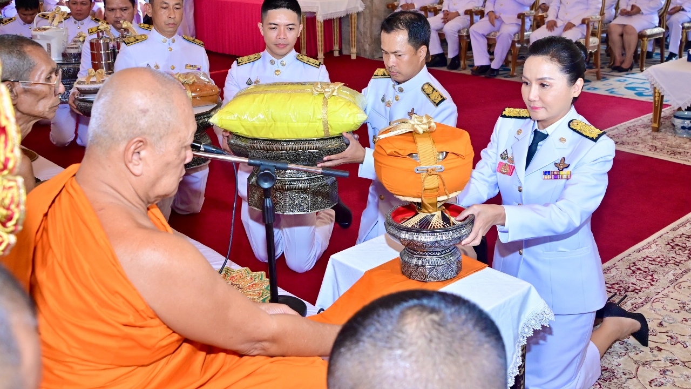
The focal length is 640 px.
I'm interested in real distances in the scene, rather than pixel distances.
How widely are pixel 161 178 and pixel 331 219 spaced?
2.39 metres

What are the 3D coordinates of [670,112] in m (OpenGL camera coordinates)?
(3.48, 0.88, -6.84)

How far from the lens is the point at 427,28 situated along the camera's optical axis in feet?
9.91

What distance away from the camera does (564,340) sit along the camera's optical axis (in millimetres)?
2451

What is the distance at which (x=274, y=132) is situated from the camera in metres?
2.58

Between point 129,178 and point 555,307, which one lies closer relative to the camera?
point 129,178

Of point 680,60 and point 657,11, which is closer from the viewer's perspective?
point 680,60

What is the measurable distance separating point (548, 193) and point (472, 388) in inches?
66.7

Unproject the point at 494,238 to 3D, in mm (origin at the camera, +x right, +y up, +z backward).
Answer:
(932, -275, -3982)

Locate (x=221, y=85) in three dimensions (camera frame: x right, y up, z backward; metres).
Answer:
(-1.69, 1.48, -8.68)

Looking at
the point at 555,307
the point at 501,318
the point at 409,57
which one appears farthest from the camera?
the point at 409,57

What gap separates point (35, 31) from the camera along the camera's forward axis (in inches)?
212

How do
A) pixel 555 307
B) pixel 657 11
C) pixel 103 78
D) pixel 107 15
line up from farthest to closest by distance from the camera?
pixel 657 11
pixel 107 15
pixel 103 78
pixel 555 307

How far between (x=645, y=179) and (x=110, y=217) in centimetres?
446

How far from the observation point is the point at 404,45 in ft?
9.74

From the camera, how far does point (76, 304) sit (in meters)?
1.46

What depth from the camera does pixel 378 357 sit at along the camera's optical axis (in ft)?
2.84

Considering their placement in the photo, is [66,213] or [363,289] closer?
[66,213]

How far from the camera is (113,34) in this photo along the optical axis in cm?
577

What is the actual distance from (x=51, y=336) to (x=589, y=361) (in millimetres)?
2056

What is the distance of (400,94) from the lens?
10.5ft

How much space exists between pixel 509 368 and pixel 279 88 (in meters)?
1.46

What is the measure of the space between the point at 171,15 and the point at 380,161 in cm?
286
